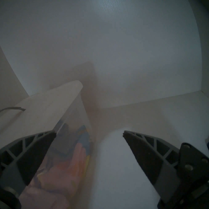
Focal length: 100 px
Between the spot at pixel 180,122 and the spot at pixel 85,68, the one that comes first in depth is the spot at pixel 180,122.
Between the spot at pixel 180,122 and the spot at pixel 85,68, the distance is 44.5 centimetres.
As the crow flies, the spot at pixel 13,148 to the spot at pixel 65,190 is 24.1 centimetres.
Along the camera's viewing axis, the spot at pixel 73,60 is 45.5 centimetres out.
For the spot at pixel 67,179 versus the spot at pixel 37,145, the deeper object is the spot at pixel 67,179.
The distance between the lens and the spot at pixel 13,148 is 5.8 centimetres.
From where the picture was taken, the spot at pixel 65,190 is about 21.6 centimetres away.
